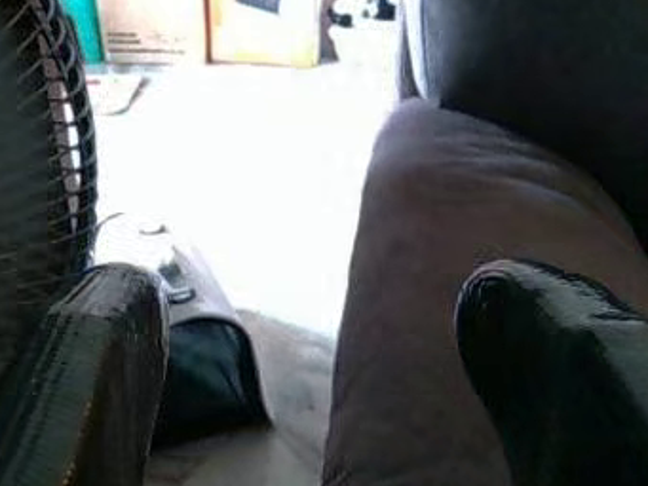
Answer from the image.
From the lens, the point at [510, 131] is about 801 mm away.
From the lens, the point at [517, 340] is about 93 mm away.
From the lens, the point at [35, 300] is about 344 mm away.
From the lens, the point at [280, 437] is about 1117 mm away.
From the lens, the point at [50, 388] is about 66 mm away.
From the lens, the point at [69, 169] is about 338 mm away.
